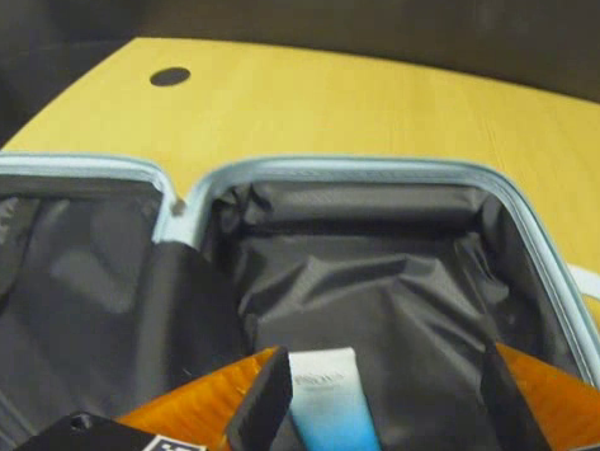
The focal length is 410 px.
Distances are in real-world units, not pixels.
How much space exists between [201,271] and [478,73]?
20.82 inches

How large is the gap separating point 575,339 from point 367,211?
164 millimetres

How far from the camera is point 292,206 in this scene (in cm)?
27.4

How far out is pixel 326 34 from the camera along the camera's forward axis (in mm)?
520

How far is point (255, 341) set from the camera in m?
0.237

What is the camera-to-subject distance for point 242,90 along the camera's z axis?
0.464 metres

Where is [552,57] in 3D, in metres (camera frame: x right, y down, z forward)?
(0.369, -0.286, 0.473)

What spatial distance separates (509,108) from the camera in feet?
1.560

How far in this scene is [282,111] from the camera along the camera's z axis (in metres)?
0.437

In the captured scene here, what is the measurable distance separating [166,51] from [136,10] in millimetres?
104

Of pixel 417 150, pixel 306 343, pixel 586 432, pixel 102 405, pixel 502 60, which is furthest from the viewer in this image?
pixel 502 60

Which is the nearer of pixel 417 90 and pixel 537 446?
pixel 537 446

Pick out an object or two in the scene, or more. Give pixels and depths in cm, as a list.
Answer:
- tube (341, 436): 18.4 cm
- counter (471, 118): 45.0 cm
- open suitcase (471, 172): 26.1 cm

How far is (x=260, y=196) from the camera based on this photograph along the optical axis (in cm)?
27.1

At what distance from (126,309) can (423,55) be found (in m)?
0.529

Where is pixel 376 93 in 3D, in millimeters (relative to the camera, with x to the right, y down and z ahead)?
(91, -187, 476)

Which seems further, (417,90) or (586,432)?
(417,90)

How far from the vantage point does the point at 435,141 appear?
41.4 centimetres
